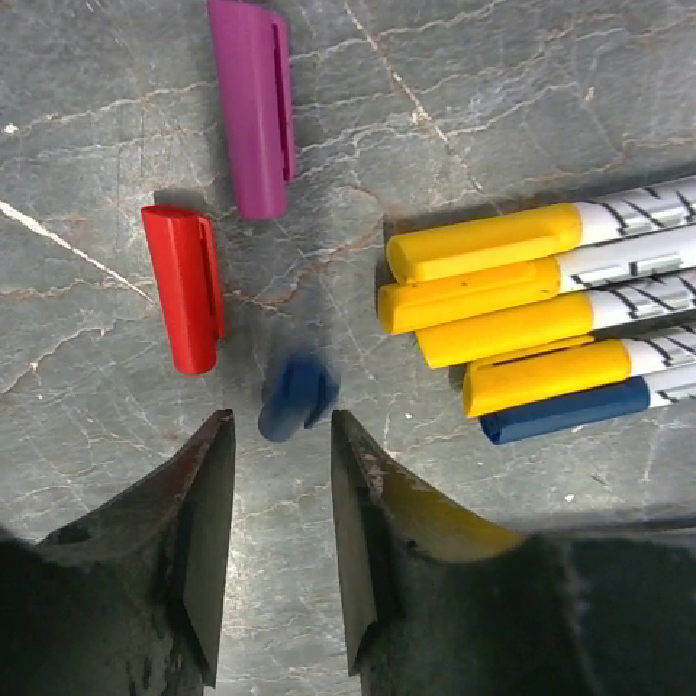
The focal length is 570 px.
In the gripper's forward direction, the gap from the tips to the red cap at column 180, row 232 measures 17 mm.
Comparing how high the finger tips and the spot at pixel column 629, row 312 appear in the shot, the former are lower.
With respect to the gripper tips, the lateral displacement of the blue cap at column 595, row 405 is 82 mm to the right.
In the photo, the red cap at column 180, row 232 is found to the left of the gripper.
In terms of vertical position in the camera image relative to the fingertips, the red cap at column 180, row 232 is further up.
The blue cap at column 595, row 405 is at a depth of 147 mm.
